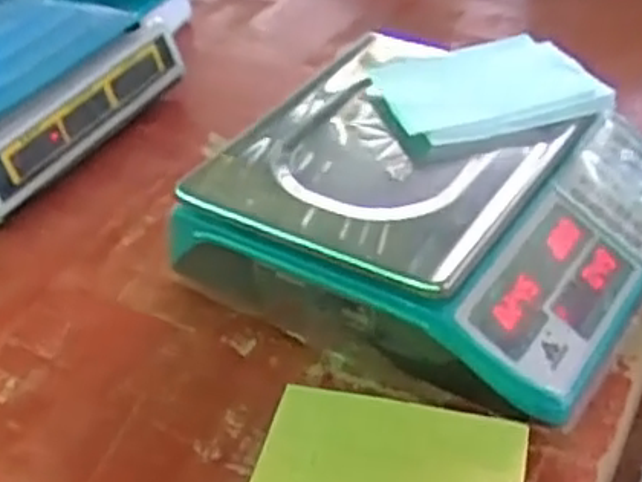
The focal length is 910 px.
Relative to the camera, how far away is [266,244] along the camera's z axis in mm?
648

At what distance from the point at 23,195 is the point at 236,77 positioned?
324 mm

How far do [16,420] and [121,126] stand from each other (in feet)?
1.145

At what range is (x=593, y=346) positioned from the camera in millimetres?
630

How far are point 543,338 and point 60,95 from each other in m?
0.492

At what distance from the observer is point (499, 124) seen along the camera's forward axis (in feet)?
2.347

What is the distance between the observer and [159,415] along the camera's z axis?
637mm

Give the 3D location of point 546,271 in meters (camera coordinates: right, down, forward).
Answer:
(0.157, 0.021, 0.653)

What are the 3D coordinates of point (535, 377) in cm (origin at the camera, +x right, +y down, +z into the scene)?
(13.7, 8.7, 59.9)

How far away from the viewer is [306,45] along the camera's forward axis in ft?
4.014

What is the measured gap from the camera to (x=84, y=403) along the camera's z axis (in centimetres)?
65.0

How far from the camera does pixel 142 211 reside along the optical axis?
2.738ft

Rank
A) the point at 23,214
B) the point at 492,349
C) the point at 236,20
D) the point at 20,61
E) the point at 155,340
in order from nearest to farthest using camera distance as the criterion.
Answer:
the point at 492,349 < the point at 155,340 < the point at 23,214 < the point at 20,61 < the point at 236,20

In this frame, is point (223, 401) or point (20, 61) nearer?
point (223, 401)

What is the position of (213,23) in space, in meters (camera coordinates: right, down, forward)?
(-0.135, -0.272, 1.138)

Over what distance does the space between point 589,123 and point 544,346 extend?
21.0 centimetres

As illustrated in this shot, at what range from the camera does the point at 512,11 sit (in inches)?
47.06

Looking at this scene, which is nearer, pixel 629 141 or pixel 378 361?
pixel 378 361

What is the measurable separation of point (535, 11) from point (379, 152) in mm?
606

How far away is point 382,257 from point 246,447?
16.8 cm

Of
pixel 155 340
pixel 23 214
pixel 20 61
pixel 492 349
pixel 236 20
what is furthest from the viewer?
pixel 236 20

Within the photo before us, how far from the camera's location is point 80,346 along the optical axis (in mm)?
687

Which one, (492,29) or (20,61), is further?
(492,29)
